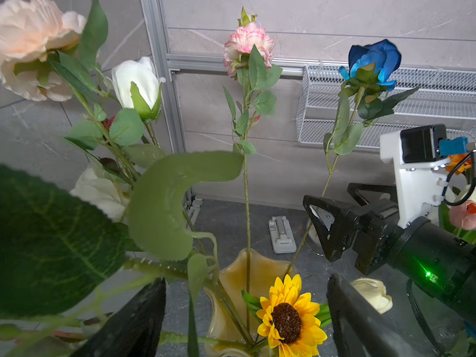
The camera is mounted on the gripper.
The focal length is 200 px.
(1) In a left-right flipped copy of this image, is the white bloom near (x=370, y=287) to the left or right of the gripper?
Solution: Left.
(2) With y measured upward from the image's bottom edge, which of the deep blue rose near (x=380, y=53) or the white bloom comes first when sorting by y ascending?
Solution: The white bloom.
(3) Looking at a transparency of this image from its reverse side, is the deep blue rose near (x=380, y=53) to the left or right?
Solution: Left.
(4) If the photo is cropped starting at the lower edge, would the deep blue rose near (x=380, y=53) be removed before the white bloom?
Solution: No.
